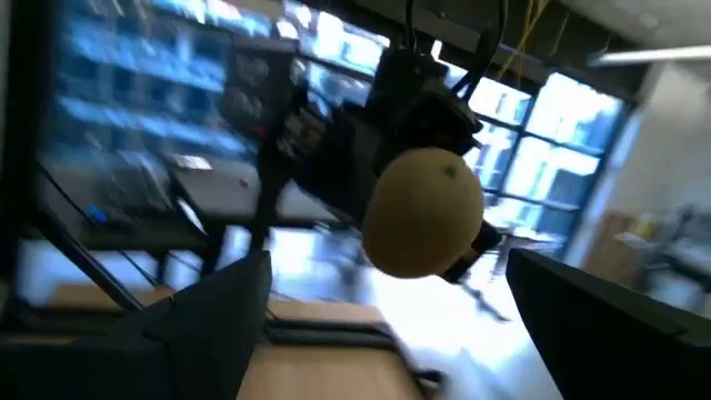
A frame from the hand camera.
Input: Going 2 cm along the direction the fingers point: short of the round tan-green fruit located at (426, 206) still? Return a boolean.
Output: True
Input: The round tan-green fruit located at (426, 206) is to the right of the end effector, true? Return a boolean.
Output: True
